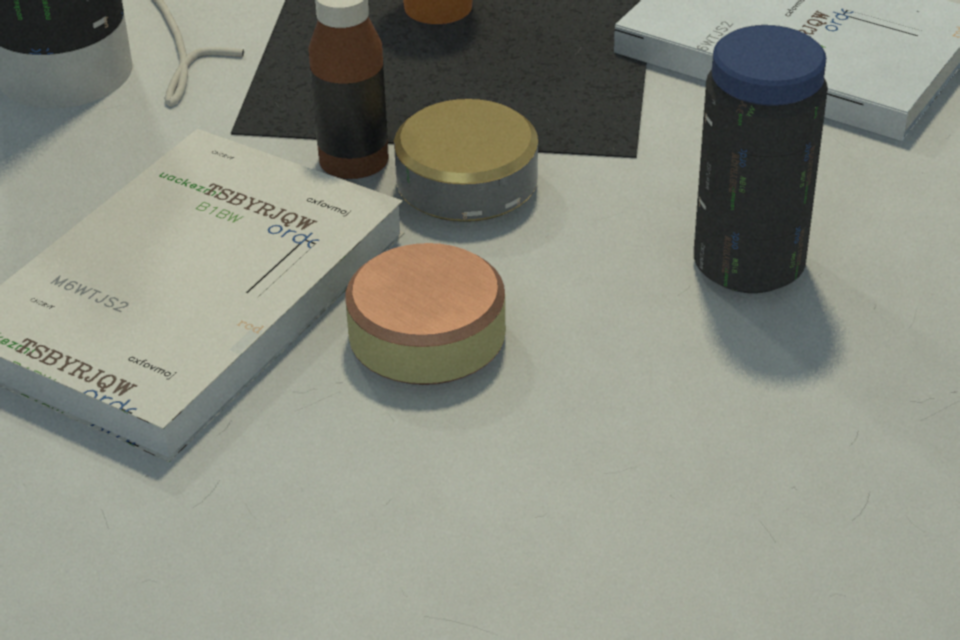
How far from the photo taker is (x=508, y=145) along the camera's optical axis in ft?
3.468

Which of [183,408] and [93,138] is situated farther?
[93,138]

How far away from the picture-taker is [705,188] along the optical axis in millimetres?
978

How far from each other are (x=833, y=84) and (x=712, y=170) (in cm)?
20.0

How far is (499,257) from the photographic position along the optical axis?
40.78 inches

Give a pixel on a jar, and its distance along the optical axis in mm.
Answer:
(759,157), 941 mm

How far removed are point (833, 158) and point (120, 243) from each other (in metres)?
0.430

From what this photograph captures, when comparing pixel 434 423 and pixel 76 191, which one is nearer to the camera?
pixel 434 423

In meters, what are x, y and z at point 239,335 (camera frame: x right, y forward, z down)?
(-0.126, 0.950, 0.008)

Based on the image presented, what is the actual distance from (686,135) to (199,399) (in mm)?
374

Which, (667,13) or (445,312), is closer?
(445,312)

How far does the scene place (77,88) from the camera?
1157 mm

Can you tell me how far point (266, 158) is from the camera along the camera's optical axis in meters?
1.074

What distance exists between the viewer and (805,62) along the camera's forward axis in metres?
0.928

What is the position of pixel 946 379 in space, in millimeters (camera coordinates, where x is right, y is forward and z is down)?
(245, 950, 31)

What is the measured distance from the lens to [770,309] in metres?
0.996

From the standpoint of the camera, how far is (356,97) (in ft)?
3.469

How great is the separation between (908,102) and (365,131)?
1.093ft
